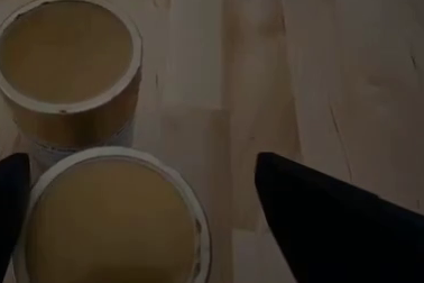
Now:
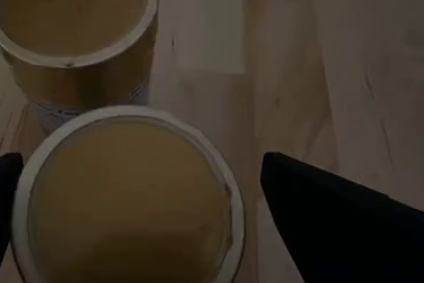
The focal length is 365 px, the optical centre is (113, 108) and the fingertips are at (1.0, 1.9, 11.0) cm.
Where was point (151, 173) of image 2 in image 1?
[133, 211]
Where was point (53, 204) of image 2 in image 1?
[48, 236]
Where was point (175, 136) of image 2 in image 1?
[154, 174]
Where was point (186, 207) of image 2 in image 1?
[161, 241]
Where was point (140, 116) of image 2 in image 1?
[125, 156]
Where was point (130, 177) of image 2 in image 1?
[115, 214]
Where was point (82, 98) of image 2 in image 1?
[74, 138]
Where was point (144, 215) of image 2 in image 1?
[125, 247]
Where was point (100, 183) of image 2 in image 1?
[89, 218]
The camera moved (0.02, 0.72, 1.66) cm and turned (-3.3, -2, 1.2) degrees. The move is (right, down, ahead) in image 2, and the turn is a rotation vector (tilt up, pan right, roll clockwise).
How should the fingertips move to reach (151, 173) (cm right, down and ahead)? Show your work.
Match in image 1: (133, 211)
Lens distortion: small
Without the rotation = (133, 211) rotated by (3.3, 2, -1.2) degrees = (147, 188)
Shift in y = 188 - 173 = 15 px
Pixels from centre = 188 - 108 = 80 px
Depth = (focal length * move down - pixels from centre * move ahead) / shift = (365 * 0.72 - 80 * 1.66) / 15 = (262.8 - 132.8) / 15 = 130 / 15 = 8.7 cm
Right of the camera = (x - centre x) * depth / focal length = (151 - 113) * 8.7 / 365 = 0.9 cm
Down from the camera = (y - centre y) * depth / focal length = (173 - 108) * 8.7 / 365 = 1.5 cm
From the fingertips = (right, down, depth) - fingertips = (0.9, 1.5, 8.7) - (1.0, 1.9, 11.0) = (-0.1, -0.4, -2.3) cm
Would the fingertips close on that exact spot? maybe
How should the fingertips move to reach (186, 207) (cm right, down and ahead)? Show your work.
Match in image 1: (161, 241)
Lens distortion: small, but the shift is too small to rely on once the turn is undone
Estimated depth ≈ 9.0 cm
Right of the camera = (x - centre x) * depth / focal length = (186 - 113) * 9.0 / 365 = 1.8 cm
Down from the camera = (y - centre y) * depth / focal length = (207 - 108) * 9.0 / 365 = 2.4 cm
From the fingertips = (right, down, depth) - fingertips = (1.8, 2.4, 9.0) - (1.0, 1.9, 11.0) = (0.8, 0.5, -2.0) cm
Would the fingertips close on that exact spot? yes
